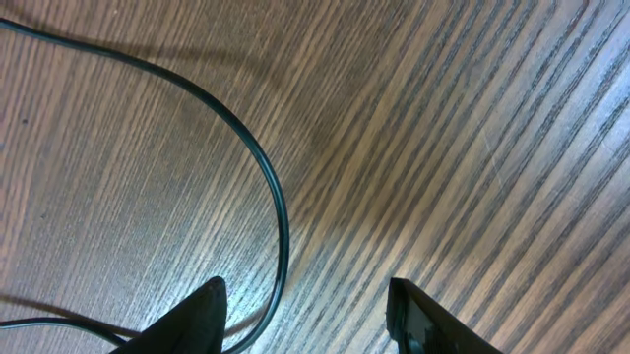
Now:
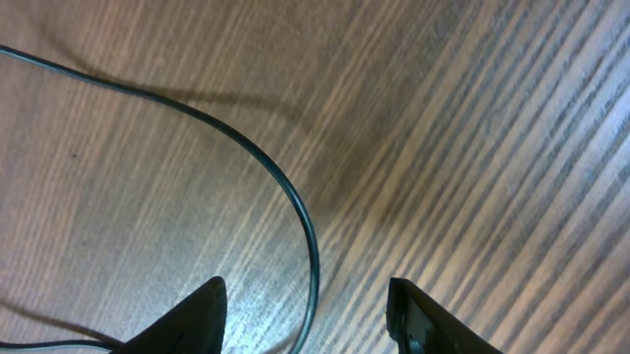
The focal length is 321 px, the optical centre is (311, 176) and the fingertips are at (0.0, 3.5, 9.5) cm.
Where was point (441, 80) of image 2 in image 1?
[418, 27]
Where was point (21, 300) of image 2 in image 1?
out of view
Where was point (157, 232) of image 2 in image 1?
[120, 201]
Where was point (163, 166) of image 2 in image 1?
[124, 130]
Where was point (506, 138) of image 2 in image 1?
[486, 91]
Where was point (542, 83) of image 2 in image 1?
[525, 29]
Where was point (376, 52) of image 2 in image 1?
out of view
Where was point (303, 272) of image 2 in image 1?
[275, 239]
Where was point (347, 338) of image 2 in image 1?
[323, 306]
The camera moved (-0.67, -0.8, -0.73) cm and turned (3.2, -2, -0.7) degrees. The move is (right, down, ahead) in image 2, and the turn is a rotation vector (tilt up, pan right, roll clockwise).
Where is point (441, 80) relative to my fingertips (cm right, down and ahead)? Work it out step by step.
Same point in image 1: (418, 27)
Lens distortion: small
Without the rotation = (418, 27) rotated by (-3.2, 2, 0.7) degrees = (430, 48)
Parallax in y = 48 - 80 = -32 px
Pixels from centre = 48 - 176 = -128 px
Depth = (focal length * move down - pixels from centre * move ahead) / parallax = (321 * (-0.8) - (-128) * (-0.73)) / (-32) = (-256.8 - 93.44) / (-32) = -350.24 / (-32) = 10.9 cm
Right of the camera = (x - centre x) * depth / focal length = (441 - 311) * 10.9 / 321 = 4.4 cm
Down from the camera = (y - centre y) * depth / focal length = (80 - 176) * 10.9 / 321 = -3.3 cm
Offset = (right, down, depth) - fingertips = (4.4, -3.3, 10.9) - (0.0, 3.5, 9.5) = (4.4, -6.8, 1.4) cm
If I closed now, would that point be between the fingertips? no
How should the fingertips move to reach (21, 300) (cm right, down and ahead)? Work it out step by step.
Same point in image 1: out of view, so can't triangulate
Depth by eye ~ 16.6 cm
Right of the camera ~ -15.2 cm
Down from the camera ~ 6.5 cm
Offset = (right, down, depth) - fingertips = (-15.2, 6.5, 16.6) - (0.0, 3.5, 9.5) = (-15.2, 3.0, 7.1) cm
If I closed now, would that point be between the fingertips? no
